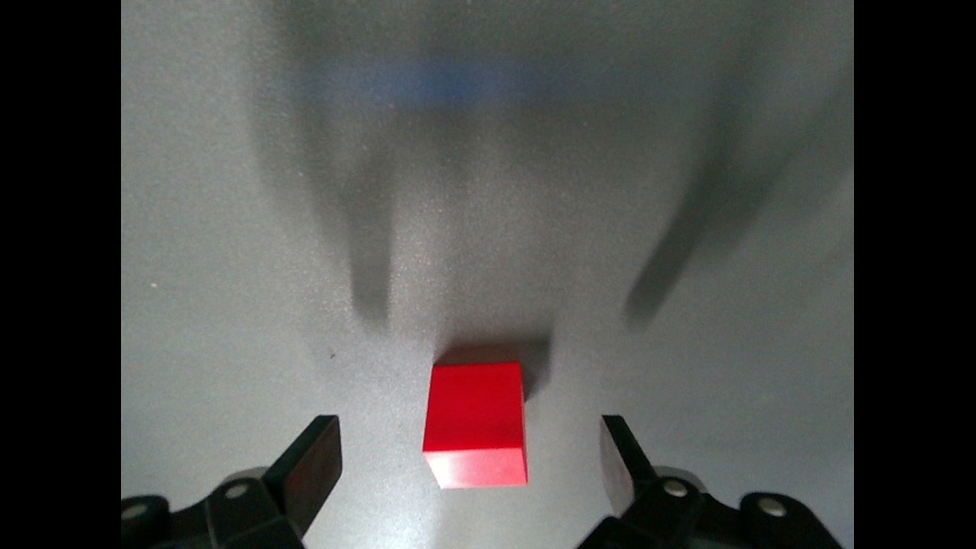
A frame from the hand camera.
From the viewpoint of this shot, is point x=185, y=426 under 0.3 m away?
yes
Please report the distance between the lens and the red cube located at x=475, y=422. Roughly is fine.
Its depth is about 0.15 m.
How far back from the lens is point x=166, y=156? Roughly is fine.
Close to 0.12 m.
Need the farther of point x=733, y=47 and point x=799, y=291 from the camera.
Point x=799, y=291 is the farther one.
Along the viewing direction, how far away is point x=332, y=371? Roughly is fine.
Roughly 0.17 m.
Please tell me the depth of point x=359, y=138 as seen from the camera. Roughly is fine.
The camera is 0.11 m from point x=359, y=138.
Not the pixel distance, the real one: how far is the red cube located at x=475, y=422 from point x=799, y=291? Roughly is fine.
I get 0.12 m.
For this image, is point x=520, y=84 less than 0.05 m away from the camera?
no
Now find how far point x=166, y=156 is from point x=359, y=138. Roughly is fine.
Roughly 0.05 m.
